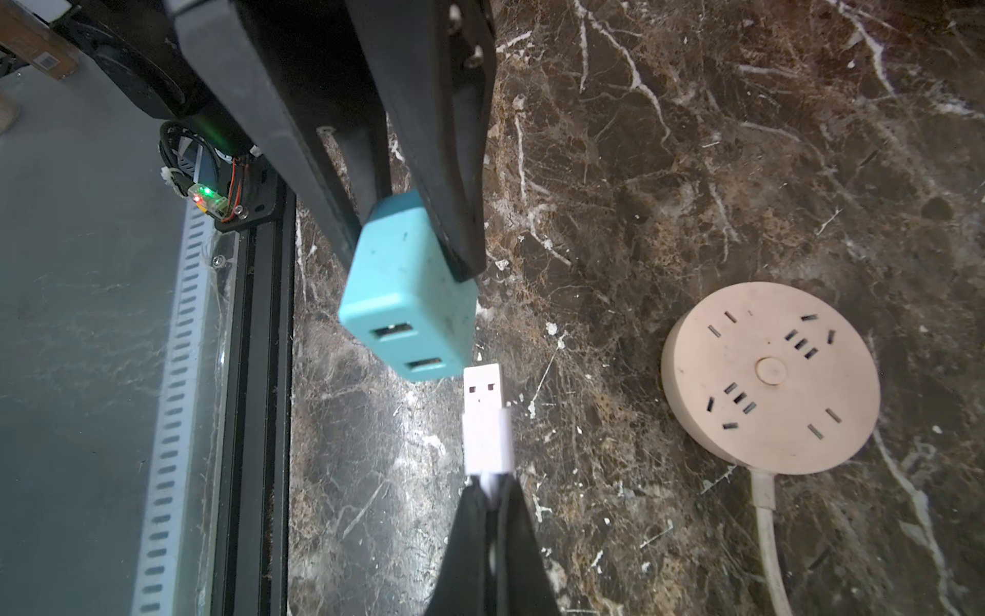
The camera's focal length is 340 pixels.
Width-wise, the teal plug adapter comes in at 32 mm.
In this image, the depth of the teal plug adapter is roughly 86 mm.
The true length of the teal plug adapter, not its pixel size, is 50 mm.
